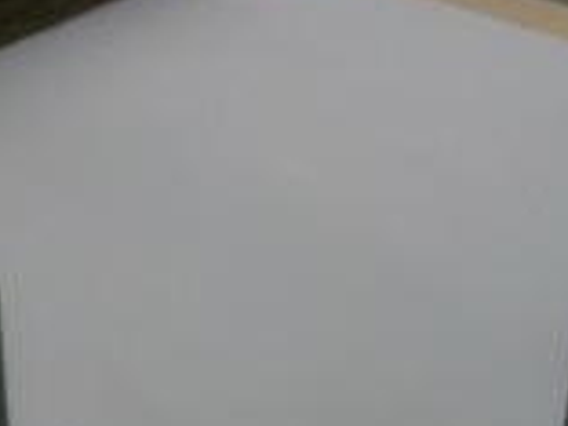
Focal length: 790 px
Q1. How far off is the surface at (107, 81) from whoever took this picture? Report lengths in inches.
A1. It's about 15.1 inches away.

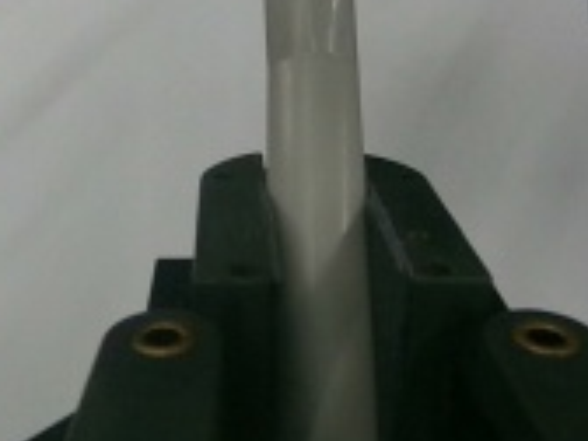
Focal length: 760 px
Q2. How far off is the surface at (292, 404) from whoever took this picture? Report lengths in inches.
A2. It's about 3.4 inches away.

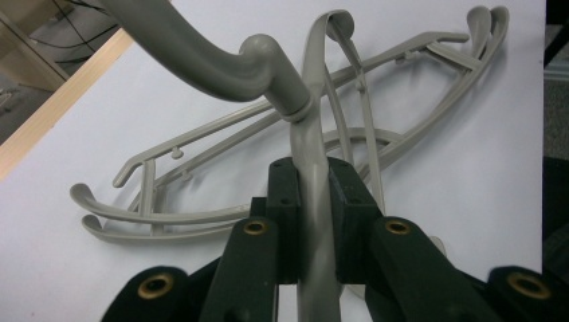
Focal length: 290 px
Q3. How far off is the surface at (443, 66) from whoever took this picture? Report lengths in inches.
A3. It's about 11.1 inches away.

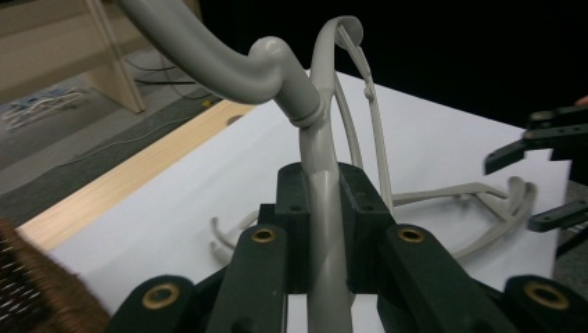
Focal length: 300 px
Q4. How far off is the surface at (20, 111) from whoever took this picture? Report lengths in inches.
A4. It's about 66.7 inches away.

